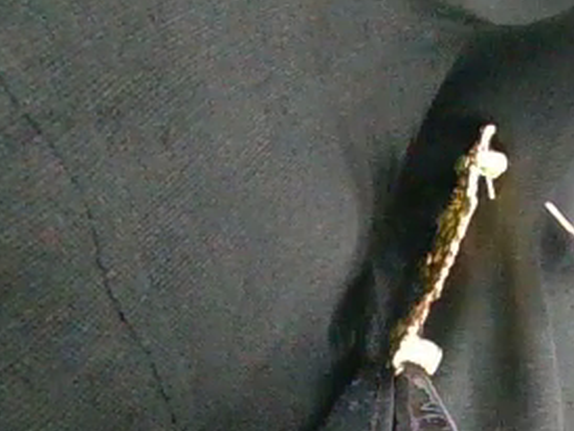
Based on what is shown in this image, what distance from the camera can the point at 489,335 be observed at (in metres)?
0.149

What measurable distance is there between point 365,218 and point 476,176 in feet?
0.100

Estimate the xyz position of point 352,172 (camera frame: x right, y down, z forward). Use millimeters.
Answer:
(10, -6, 125)

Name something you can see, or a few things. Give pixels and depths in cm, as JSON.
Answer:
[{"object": "brooch", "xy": [447, 254], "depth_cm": 13.9}]

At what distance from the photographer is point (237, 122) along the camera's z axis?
0.330ft

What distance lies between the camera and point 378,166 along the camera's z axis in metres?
0.134

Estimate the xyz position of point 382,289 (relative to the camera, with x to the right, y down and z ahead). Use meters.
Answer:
(0.016, 0.012, 0.135)

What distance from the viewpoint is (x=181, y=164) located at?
9.2 cm

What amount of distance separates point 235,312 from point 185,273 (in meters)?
0.011

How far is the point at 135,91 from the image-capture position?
0.086 m

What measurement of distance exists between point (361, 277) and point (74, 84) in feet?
0.206

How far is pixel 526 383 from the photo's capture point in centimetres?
15.2

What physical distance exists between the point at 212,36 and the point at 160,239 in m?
0.024

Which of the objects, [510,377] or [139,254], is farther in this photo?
[510,377]

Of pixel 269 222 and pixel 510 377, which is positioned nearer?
pixel 269 222

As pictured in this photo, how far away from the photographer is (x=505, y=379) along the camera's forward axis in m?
0.151

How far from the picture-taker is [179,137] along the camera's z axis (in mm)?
92
